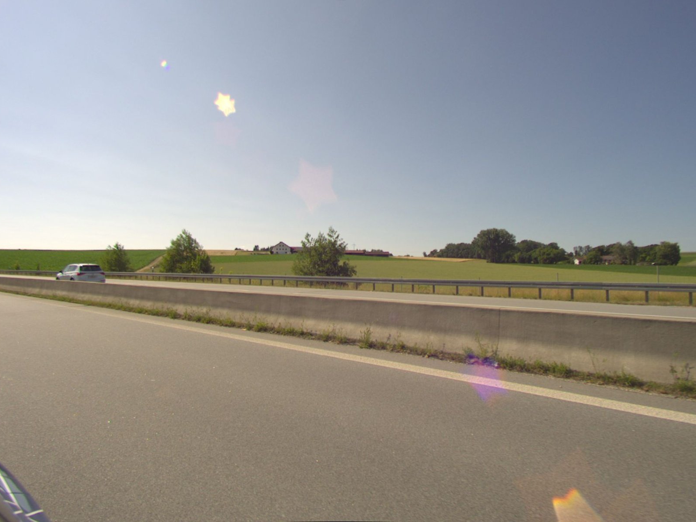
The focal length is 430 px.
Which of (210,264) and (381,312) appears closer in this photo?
(381,312)

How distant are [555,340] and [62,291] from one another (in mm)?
20333

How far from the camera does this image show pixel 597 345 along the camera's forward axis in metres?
5.57

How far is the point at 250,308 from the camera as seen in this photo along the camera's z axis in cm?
1026

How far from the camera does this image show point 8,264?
240ft

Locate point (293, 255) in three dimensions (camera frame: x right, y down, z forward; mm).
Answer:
(-4562, -424, 36234)

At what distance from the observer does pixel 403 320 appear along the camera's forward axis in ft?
24.6

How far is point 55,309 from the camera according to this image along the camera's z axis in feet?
47.7

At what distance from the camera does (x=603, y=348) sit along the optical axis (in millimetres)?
5554

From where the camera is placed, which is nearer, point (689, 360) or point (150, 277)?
point (689, 360)

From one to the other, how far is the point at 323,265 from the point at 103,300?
19.3m

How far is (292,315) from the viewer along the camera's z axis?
9.28m

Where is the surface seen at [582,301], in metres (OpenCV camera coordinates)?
(9.78, 1.62, 18.23)

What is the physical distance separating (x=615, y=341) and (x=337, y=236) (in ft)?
97.4

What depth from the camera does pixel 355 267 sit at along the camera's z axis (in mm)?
34853

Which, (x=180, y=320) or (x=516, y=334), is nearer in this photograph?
(x=516, y=334)

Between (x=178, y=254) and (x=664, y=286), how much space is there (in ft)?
147

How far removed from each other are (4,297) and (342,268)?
20.3m

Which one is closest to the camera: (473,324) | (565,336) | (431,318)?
(565,336)

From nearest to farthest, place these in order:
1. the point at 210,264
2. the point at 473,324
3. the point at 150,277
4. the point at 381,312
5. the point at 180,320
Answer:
1. the point at 473,324
2. the point at 381,312
3. the point at 180,320
4. the point at 150,277
5. the point at 210,264

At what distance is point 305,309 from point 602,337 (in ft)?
17.8

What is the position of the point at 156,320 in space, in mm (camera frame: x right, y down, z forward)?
(-5214, 1570, 11761)

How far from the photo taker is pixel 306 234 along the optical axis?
36.5 m
